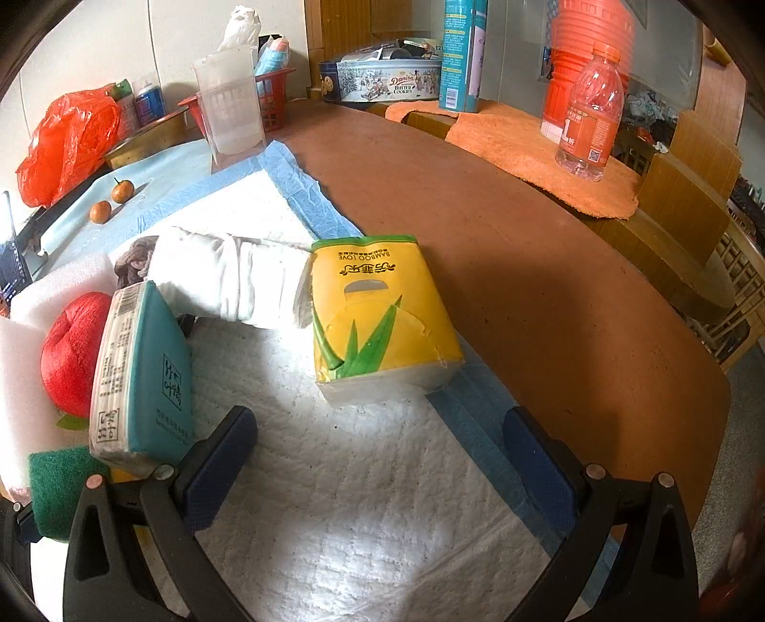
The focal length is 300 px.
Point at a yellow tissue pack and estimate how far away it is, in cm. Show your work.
Position in the image: (378, 316)
Opposite edges: (312, 325), (446, 308)
Size in the image = √((446 − 312)² + (325 − 308)²) = 135 px
True size ≈ 5.2 cm
Depth = focal length × true size ÷ size in the image = 300 × 5.2 ÷ 135 = 11.6 cm
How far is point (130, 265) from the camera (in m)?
0.12
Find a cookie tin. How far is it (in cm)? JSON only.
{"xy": [383, 82], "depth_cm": 38.5}
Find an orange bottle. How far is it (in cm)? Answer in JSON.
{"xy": [591, 115], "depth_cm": 18.4}
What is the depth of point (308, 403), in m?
0.12
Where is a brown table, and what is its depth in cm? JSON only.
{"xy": [526, 287], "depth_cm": 15.8}
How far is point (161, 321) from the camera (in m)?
0.10
